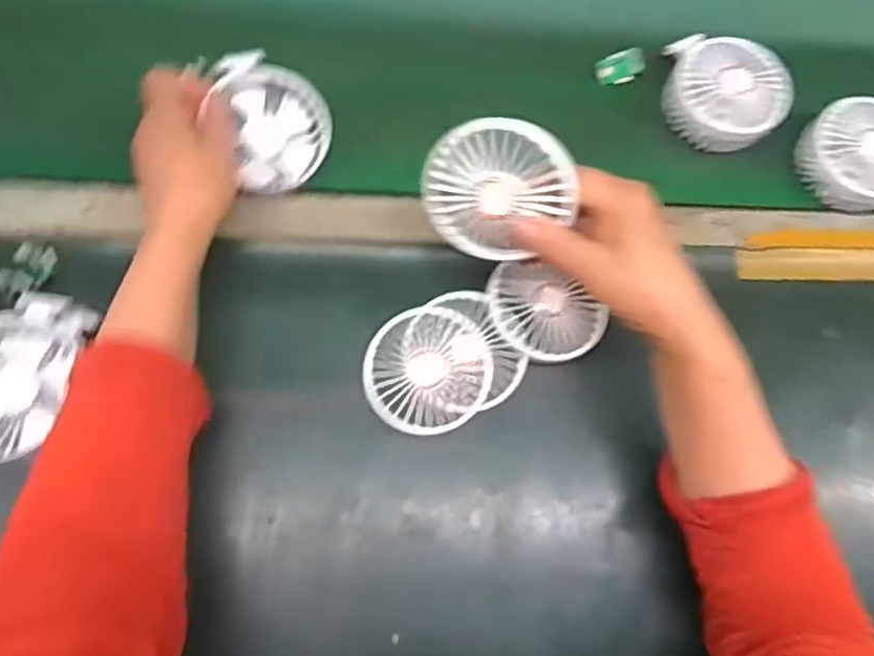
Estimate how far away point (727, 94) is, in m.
0.54
